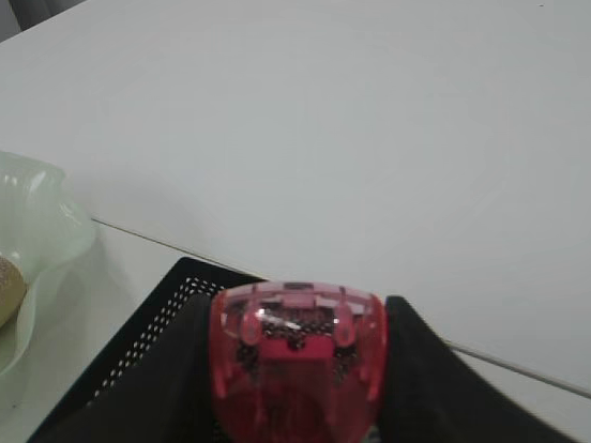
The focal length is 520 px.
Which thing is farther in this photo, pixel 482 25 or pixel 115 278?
pixel 482 25

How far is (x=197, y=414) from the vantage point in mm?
95

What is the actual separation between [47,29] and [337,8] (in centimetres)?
36.7

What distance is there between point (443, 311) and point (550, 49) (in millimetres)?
325

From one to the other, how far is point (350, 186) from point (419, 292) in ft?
0.333

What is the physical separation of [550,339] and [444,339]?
49 millimetres

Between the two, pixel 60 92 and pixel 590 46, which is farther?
pixel 60 92

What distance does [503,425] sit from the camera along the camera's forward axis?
7.1 cm

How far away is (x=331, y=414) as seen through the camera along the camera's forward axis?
9.8 cm

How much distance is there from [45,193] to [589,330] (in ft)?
0.985

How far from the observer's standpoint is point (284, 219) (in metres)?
0.341

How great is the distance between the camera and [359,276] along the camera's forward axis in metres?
0.297

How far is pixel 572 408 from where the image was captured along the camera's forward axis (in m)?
0.228

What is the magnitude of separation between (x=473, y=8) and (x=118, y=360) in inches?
21.98

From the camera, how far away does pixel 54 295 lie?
0.284 metres

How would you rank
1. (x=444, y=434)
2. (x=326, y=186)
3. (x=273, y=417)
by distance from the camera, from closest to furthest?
(x=444, y=434), (x=273, y=417), (x=326, y=186)

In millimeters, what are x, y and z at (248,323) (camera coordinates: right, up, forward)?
(-9, -19, 101)

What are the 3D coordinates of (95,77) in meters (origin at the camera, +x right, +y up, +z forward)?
(-0.204, 0.148, 0.537)

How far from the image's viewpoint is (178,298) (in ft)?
0.537

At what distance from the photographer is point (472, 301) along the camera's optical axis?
275 mm

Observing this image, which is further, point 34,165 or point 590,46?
point 590,46

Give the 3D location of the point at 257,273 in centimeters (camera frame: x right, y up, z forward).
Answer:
(-2.2, -3.0, 30.8)

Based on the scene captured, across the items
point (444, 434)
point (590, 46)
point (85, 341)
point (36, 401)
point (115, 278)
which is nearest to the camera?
point (444, 434)
